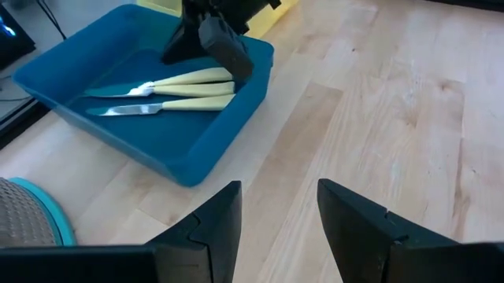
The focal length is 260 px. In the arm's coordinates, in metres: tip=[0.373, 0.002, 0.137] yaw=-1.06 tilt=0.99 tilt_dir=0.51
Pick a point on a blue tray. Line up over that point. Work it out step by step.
Blue tray: at (198, 158)
Going straight down, the gripper lands at: (266, 262)
Gap right in the image ≈ -0.064 m
Gap up in the image ≈ 0.084 m
Image right, in the arm's axes = (cos(yaw), sin(yaw)) = (cos(-1.06), sin(-1.06)) = (0.489, -0.872)
Image up, in the arm's axes = (-sin(yaw), cos(yaw)) = (0.872, 0.489)
Move = gap right * image right + gap up * image up = -0.064 * (0.489, -0.872) + 0.084 * (0.872, 0.489) = (0.042, 0.097) m
Goal = tip + move = (0.373, 0.002) + (0.042, 0.097) = (0.415, 0.099) m
Distance to move = sqrt(0.042^2 + 0.097^2) = 0.106 m
Already lined up (within 0.02 m)? 0.106 >= 0.02, so no
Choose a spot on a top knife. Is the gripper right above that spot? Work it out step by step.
Top knife: at (216, 75)
Going straight down, the gripper lands at: (266, 262)
Gap right in the image ≈ -0.060 m
Gap up in the image ≈ 0.219 m
Image right, in the arm's axes = (cos(yaw), sin(yaw)) = (cos(-1.06), sin(-1.06)) = (0.489, -0.872)
Image up, in the arm's axes = (-sin(yaw), cos(yaw)) = (0.872, 0.489)
Move = gap right * image right + gap up * image up = -0.060 * (0.489, -0.872) + 0.219 * (0.872, 0.489) = (0.162, 0.159) m
Goal = tip + move = (0.373, 0.002) + (0.162, 0.159) = (0.535, 0.161) m
Distance to move = sqrt(0.162^2 + 0.159^2) = 0.227 m
Lined up (within 0.02 m)? 0.227 >= 0.02, so no
